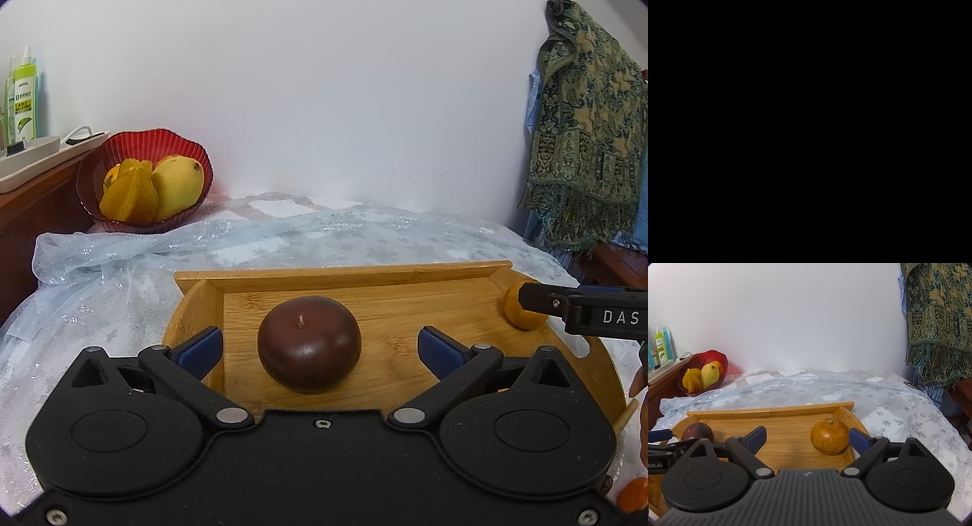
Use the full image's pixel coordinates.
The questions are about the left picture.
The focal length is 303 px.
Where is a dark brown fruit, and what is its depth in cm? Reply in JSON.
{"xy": [309, 343], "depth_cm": 16.6}
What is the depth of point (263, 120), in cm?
50.8
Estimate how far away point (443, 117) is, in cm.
54.3
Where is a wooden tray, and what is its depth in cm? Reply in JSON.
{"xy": [405, 283], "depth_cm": 29.7}
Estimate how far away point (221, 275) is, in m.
0.247
